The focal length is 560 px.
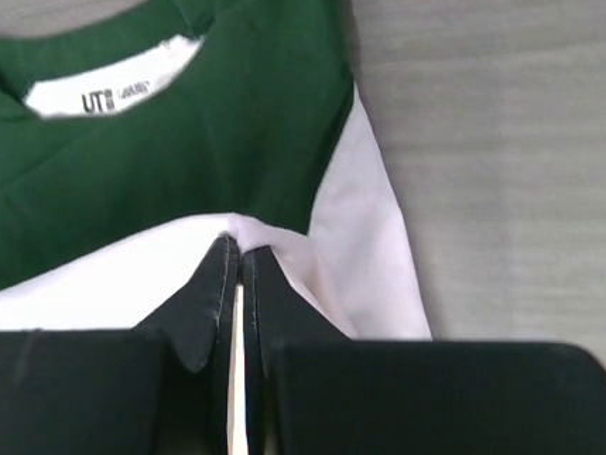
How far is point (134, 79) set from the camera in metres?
0.268

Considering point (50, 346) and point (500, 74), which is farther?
point (500, 74)

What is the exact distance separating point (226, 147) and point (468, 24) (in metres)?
0.116

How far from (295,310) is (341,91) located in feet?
0.528

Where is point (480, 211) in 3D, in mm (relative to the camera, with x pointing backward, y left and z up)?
(-238, -74, 7)

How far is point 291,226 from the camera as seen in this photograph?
0.255 meters

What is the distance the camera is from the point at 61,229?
305 millimetres

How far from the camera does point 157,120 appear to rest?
0.266 meters

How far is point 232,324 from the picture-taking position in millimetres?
87

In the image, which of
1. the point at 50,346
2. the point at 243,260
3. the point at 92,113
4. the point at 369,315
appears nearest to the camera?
the point at 50,346

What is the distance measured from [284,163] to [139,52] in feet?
0.307

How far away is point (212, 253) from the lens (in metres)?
0.124

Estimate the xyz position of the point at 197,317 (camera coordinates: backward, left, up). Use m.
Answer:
(-0.088, 0.017, -0.014)

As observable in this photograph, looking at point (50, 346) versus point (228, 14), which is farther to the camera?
point (228, 14)

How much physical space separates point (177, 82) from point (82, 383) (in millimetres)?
242

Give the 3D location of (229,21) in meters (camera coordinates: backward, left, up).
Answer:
(-0.234, 0.032, 0.090)

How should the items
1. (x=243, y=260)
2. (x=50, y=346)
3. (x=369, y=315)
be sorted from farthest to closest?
(x=369, y=315) → (x=243, y=260) → (x=50, y=346)

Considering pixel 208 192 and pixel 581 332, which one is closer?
pixel 581 332

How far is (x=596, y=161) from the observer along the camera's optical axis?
0.723ft

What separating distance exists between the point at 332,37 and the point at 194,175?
0.094 m

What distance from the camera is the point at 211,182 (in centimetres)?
26.5

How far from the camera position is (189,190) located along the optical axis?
271 mm

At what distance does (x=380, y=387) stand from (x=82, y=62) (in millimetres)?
285
